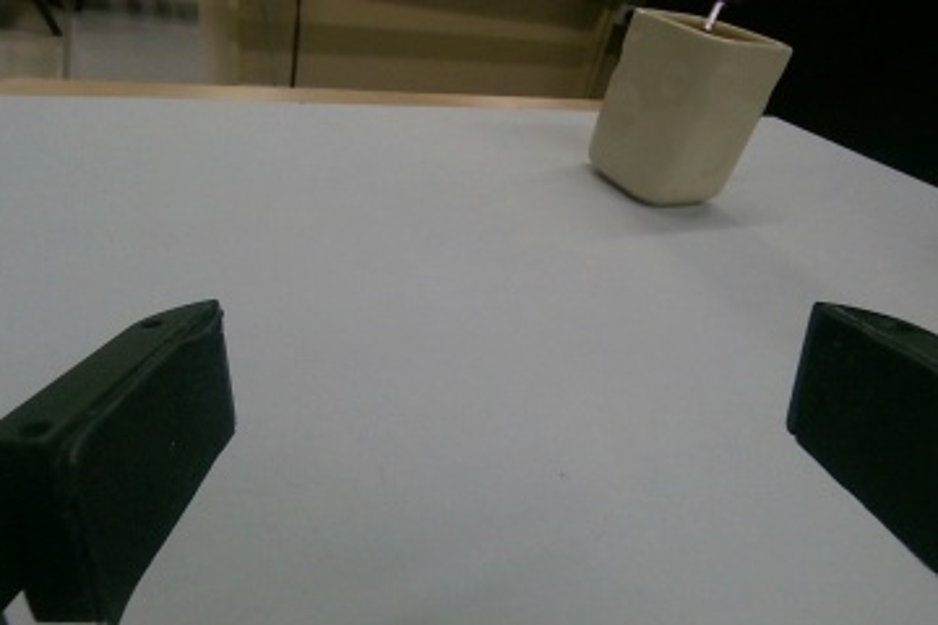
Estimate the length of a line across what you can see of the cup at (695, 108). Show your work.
True size ~ 9.7 cm
Endpoints: (615, 70), (749, 134)
Size in the image = sqrt((749 - 615)**2 + (134 - 70)**2) = 148 px
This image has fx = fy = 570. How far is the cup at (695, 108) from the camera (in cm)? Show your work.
Distance = focal length * true size / size in the image = 570 * 9.7 / 148 = 37.4 cm
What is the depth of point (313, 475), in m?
0.169
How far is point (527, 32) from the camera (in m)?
1.741
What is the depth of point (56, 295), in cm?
20.6
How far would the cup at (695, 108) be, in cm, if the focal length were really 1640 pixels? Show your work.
Distance = focal length * true size / size in the image = 1640 * 9.7 / 148 = 107.5 cm
